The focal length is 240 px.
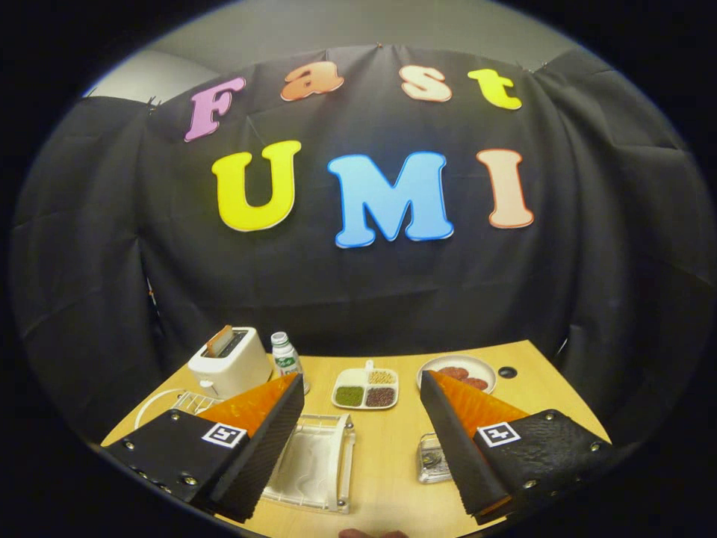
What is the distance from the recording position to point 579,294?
1.949 feet

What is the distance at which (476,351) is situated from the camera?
64.5 cm

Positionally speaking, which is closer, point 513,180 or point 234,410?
point 234,410

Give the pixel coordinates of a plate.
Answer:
[151,407]

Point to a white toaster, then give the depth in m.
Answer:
(228, 362), 0.421 m

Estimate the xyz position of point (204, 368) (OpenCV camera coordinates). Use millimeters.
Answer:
(-321, 229, 389)

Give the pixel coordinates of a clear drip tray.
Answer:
(313, 462)

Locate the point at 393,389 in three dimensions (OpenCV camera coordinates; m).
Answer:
(0.079, 0.322, 0.503)

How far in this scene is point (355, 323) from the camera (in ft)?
2.42

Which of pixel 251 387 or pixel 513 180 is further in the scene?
pixel 513 180

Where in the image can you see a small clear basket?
(432, 459)

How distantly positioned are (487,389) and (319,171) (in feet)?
2.58

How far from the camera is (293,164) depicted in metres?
0.65

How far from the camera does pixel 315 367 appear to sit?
2.110 feet

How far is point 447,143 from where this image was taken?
61.8 centimetres

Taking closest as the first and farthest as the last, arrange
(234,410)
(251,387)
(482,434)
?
(482,434), (234,410), (251,387)

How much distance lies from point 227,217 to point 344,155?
41.6 centimetres

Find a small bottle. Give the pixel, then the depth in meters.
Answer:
[286,357], 0.476 meters

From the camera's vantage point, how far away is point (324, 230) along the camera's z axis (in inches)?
26.95

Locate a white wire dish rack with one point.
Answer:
(193,402)

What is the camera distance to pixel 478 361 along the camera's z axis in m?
0.55

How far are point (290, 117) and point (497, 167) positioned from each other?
2.216 feet

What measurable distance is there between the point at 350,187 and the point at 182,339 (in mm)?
915
